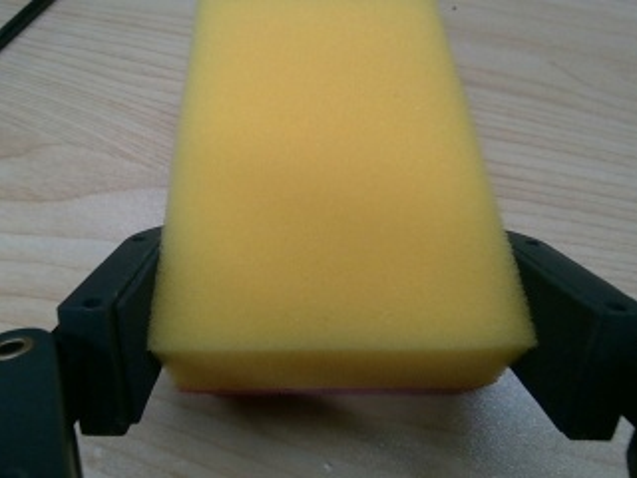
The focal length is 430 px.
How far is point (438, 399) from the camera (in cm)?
10.2
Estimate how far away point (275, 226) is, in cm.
7.9
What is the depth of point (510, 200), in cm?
13.1
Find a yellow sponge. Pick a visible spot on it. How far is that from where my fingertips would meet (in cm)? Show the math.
Where the fingertips would meet: at (325, 272), depth: about 11.2 cm
Yellow sponge: at (337, 283), depth: about 7.4 cm
Forward = object depth - fingertip depth = 7.4 - 11.2 = -3.8 cm
Right of the fingertips: about -0.1 cm
Down from the fingertips: about -0.1 cm
Straight-line distance = sqrt(forward^2 + right^2 + down^2) = sqrt((-3.8)^2 + (-0.1)^2 + (-0.1)^2) = 3.8 cm
